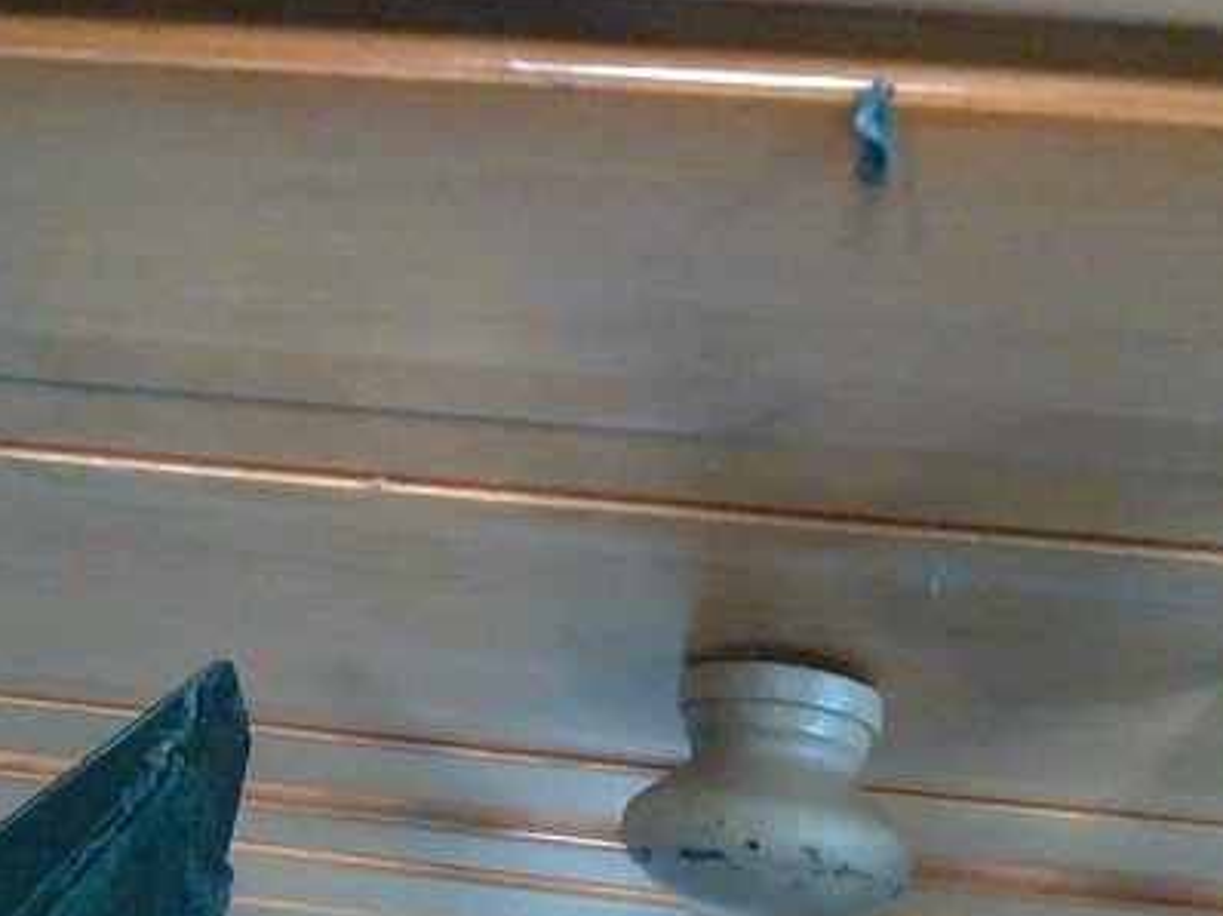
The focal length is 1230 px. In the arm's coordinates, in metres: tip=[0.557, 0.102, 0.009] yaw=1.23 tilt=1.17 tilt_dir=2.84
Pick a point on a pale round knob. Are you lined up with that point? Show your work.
Pale round knob: at (763, 809)
Where the gripper would land, going straight down: (724, 692)
Gap right in the image: about 0.002 m
Gap up in the image: about -0.010 m
Image right, in the arm's axes = (cos(yaw), sin(yaw)) = (cos(1.23), sin(1.23)) = (0.334, 0.942)
Image up, in the arm's axes = (-sin(yaw), cos(yaw)) = (-0.942, 0.334)
Move = gap right * image right + gap up * image up = 0.002 * (0.334, 0.942) + (-0.010) * (-0.942, 0.334) = (0.010, -0.001) m
Target = tip + move = (0.557, 0.102) + (0.010, -0.001) = (0.567, 0.101) m
Length of the move = sqrt(0.010^2 + (-0.001)^2) = 0.010 m
Lined up (within 0.02 m)? 0.010 < 0.02, so yes
